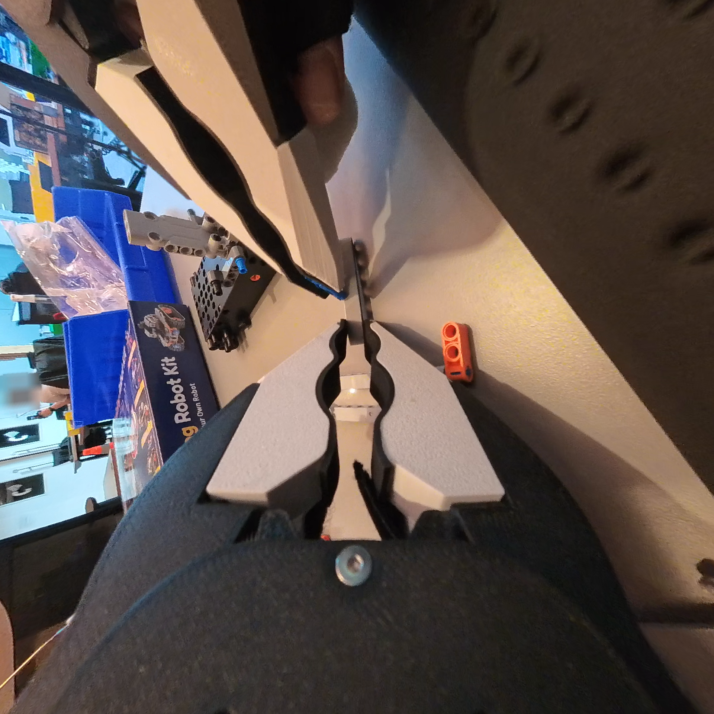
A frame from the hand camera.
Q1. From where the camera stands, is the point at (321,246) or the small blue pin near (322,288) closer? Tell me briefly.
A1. It's the point at (321,246).

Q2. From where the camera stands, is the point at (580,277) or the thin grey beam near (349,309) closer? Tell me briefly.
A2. It's the point at (580,277).

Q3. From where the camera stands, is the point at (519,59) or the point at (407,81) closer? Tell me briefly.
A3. It's the point at (519,59).

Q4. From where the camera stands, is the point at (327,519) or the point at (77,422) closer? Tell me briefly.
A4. It's the point at (327,519).

